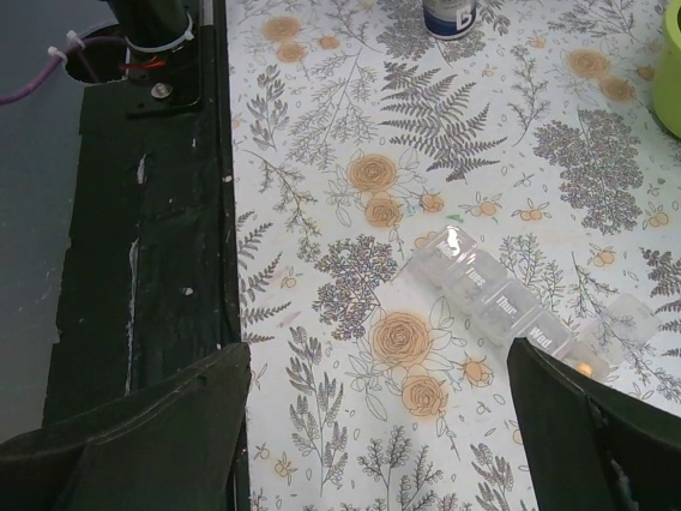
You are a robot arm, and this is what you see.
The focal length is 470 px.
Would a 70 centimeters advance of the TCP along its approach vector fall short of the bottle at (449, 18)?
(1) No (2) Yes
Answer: 1
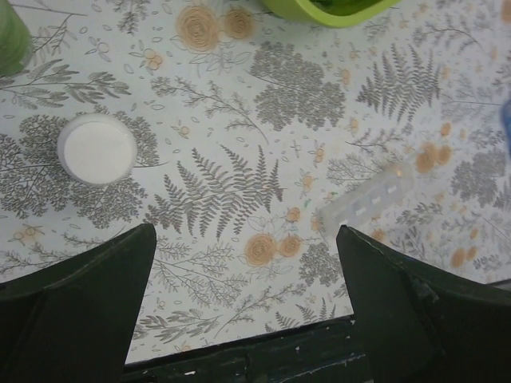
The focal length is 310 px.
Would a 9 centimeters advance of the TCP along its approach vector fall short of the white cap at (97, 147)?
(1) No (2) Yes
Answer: 1
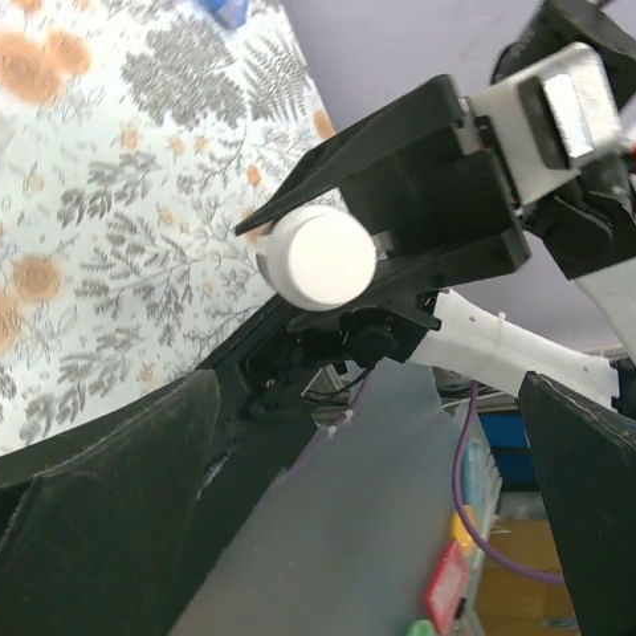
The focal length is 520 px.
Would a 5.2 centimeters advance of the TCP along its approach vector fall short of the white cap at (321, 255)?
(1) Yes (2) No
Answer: 1
